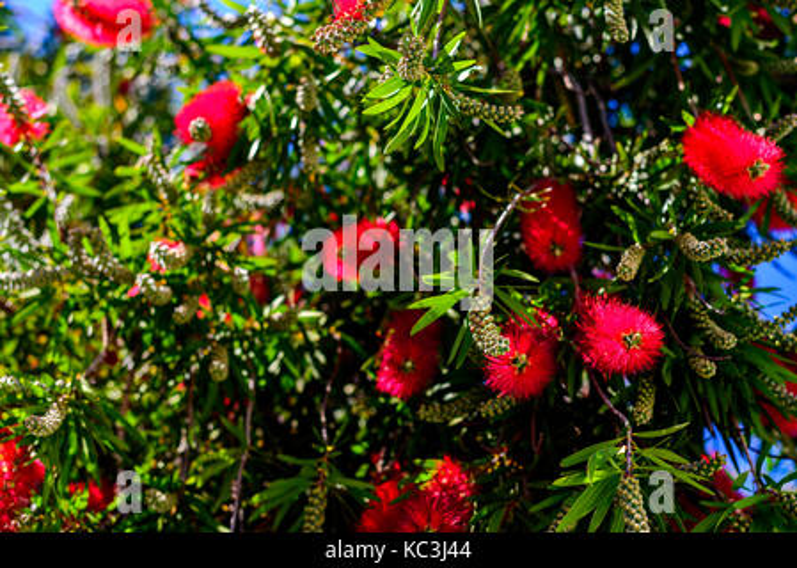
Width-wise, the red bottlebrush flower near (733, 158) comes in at 5.6 cm.
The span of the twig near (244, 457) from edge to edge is 0.5 cm.
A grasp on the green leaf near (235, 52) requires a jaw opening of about 1.0 cm.
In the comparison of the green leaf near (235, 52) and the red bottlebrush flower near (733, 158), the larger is the red bottlebrush flower.
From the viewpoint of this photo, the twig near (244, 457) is 111.5 cm away.
